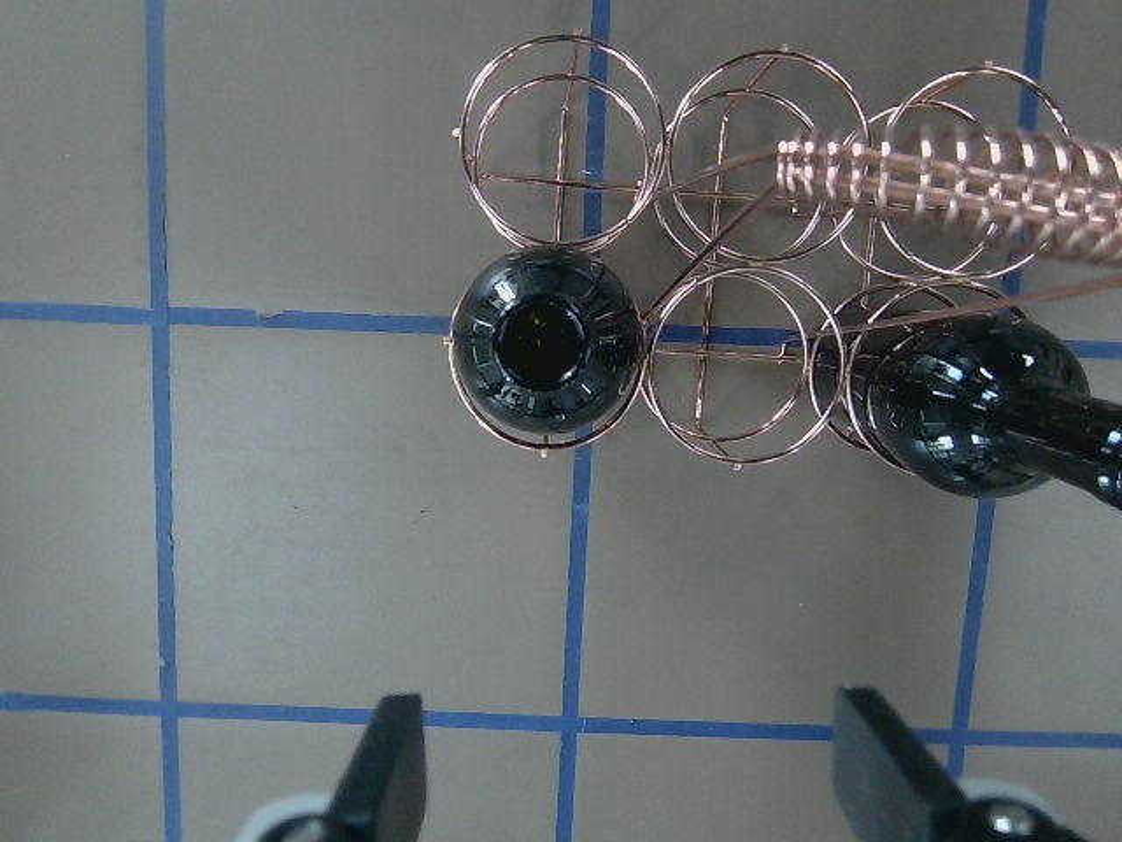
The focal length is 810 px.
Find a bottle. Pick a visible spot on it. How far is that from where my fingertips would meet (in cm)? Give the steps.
Where the fingertips would meet: at (625, 720), depth ≈ 16.0 cm
Bottle: at (547, 328), depth ≈ 20.8 cm
Ahead = object depth − fingertip depth = 20.8 − 16.0 = 4.8 cm
Right of the fingertips ≈ -1.7 cm
Down from the fingertips ≈ -8.2 cm
Total distance = √(ahead² + right² + down²) = √(4.8² + (-1.7)² + (-8.2)²) = 9.7 cm
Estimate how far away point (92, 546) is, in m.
0.48
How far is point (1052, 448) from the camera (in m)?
0.25
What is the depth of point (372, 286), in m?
0.46
